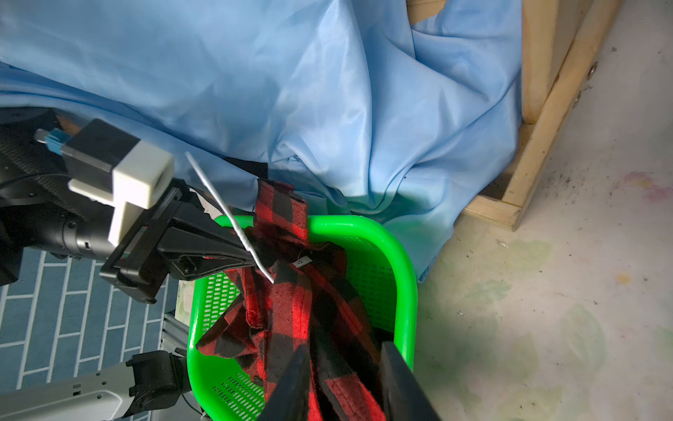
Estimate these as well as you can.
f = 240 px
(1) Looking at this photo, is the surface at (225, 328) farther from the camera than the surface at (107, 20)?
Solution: Yep.
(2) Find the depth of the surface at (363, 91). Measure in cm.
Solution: 23.6 centimetres.
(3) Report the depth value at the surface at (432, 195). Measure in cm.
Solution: 22.4 centimetres.
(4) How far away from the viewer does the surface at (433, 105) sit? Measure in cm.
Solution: 23.1 centimetres.
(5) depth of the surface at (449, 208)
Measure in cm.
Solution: 21.3 centimetres.
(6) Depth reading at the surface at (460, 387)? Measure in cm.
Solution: 24.0 centimetres.
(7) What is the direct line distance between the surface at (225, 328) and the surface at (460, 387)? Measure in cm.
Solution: 25.0 centimetres.
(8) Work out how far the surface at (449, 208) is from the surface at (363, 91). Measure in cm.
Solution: 13.5 centimetres.
